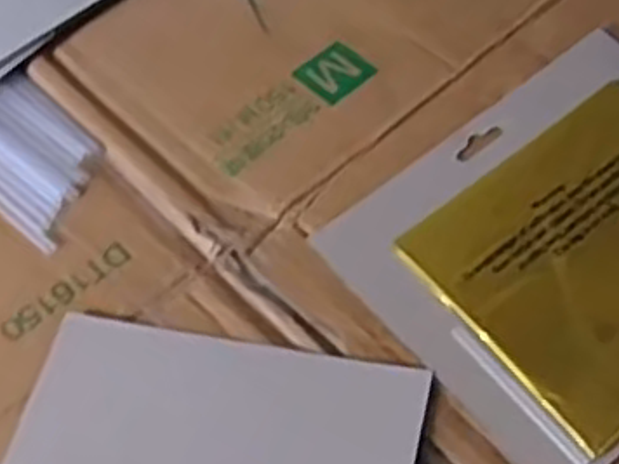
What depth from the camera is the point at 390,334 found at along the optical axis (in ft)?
1.499

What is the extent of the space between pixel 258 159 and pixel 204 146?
32 mm

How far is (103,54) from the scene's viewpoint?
577mm

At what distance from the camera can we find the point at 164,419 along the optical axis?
44.0cm

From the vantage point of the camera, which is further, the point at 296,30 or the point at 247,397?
the point at 296,30

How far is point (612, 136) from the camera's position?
0.492 metres

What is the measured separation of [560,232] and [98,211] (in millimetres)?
223

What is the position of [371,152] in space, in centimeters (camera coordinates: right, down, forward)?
(3.1, -4.0, 51.5)

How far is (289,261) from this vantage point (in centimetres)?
48.1

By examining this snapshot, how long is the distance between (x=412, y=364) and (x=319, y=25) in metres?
0.212

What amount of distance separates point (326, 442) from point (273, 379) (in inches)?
1.46

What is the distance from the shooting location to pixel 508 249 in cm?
46.2

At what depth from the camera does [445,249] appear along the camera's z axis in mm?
469

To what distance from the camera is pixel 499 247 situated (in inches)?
18.26

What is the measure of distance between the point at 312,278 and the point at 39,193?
14.7cm

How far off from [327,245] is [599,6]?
214 millimetres

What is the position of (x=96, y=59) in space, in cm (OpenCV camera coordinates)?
(-11.5, -9.4, 57.5)

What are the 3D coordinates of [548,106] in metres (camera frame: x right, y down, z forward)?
(0.122, -0.064, 0.513)

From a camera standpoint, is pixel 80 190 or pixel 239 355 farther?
pixel 80 190

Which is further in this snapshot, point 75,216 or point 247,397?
point 75,216

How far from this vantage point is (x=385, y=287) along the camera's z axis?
18.27 inches
